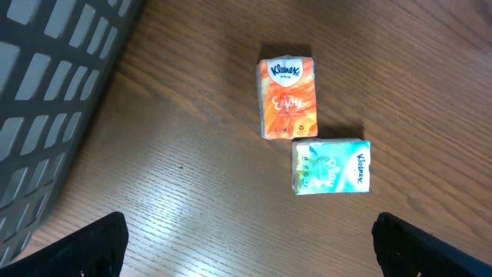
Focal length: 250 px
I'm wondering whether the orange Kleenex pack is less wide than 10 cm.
Yep.

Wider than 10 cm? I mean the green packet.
Nope.

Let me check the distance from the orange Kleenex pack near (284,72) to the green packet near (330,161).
Approx. 9.4 cm.

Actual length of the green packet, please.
Approx. 7.4 cm.

